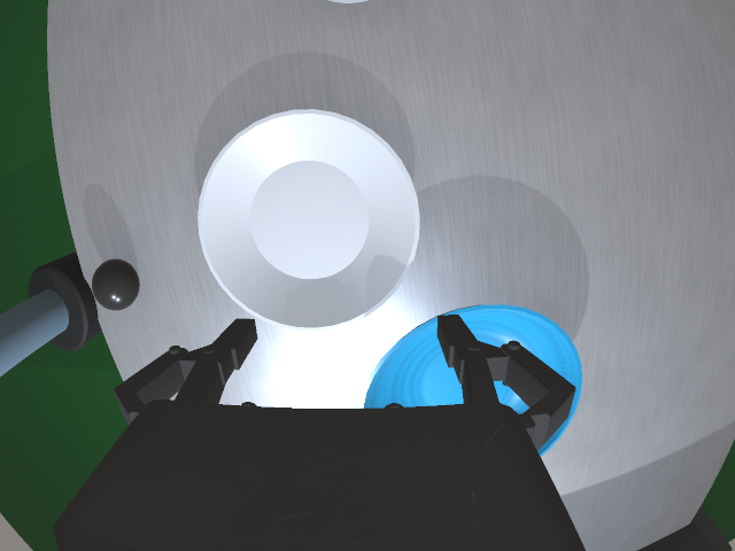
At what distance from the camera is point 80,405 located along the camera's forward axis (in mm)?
1499

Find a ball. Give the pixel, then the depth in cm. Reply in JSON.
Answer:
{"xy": [115, 285], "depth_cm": 24.7}

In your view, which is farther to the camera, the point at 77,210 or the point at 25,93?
the point at 25,93

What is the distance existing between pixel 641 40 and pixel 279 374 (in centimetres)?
42.9

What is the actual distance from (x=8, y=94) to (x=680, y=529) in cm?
268.2

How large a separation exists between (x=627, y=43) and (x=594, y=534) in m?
0.62

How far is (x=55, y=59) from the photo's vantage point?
0.732 ft

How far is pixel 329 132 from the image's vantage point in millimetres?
236

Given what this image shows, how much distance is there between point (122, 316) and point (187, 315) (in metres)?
0.07

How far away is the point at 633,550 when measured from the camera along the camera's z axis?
429mm

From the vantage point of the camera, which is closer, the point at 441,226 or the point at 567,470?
the point at 441,226

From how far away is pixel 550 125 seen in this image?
245mm

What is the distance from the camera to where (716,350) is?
1.000ft

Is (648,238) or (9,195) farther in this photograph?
(9,195)

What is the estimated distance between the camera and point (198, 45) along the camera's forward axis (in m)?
0.23

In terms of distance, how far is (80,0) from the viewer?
0.679ft

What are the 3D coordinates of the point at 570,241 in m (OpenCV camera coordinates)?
(0.162, -0.027, 0.272)

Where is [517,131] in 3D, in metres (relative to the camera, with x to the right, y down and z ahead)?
(0.110, -0.105, 0.248)

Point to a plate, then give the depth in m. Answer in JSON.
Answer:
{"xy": [309, 219], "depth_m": 0.266}
